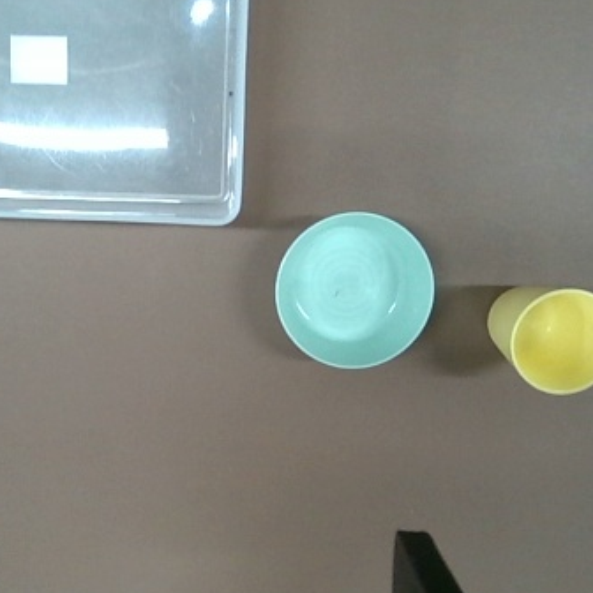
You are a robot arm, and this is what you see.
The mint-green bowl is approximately 4.8 inches in width.
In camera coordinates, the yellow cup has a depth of 20.9 inches.
